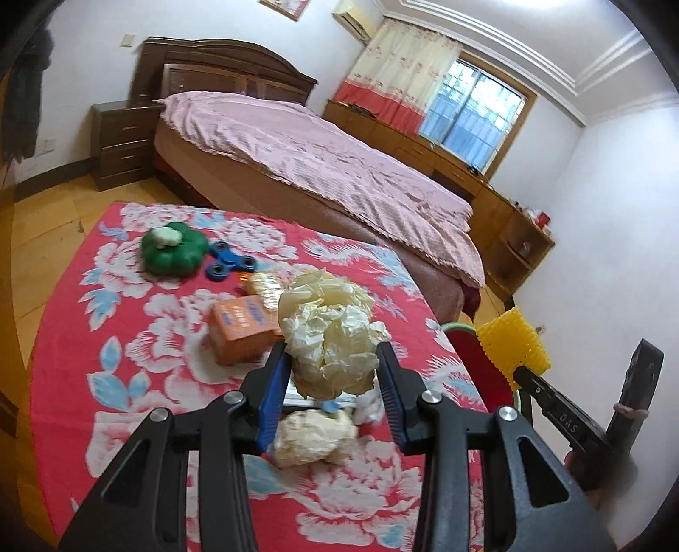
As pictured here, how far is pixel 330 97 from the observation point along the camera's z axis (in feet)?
9.525

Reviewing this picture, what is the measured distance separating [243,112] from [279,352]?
70.02 inches

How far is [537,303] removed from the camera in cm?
162.8

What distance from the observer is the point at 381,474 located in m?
0.196

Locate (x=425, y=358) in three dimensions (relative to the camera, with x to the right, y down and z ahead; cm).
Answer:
(12.6, 11.0, 34.5)

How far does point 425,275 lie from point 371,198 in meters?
0.345

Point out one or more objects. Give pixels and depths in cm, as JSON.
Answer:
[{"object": "orange box", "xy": [239, 325], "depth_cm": 21.3}, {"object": "green pepper toy", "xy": [171, 255], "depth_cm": 25.9}, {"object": "red floral tablecloth", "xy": [127, 323], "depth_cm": 19.9}, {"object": "blue spinner", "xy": [231, 263], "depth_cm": 31.8}]

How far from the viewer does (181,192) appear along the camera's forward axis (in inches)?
48.56

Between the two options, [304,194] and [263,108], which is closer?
[304,194]

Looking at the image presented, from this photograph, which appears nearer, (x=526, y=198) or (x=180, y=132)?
(x=180, y=132)

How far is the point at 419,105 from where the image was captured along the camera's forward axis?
2.663m

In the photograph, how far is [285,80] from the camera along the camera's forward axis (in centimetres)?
206.4

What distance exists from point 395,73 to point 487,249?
8.304 feet

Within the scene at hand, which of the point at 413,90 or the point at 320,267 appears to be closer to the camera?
the point at 320,267

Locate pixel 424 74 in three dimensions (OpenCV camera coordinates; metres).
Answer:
(1.122, -2.640, 2.428)

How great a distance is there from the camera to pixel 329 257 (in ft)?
1.442

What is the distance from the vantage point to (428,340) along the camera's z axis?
380 mm

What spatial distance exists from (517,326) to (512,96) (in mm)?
3899
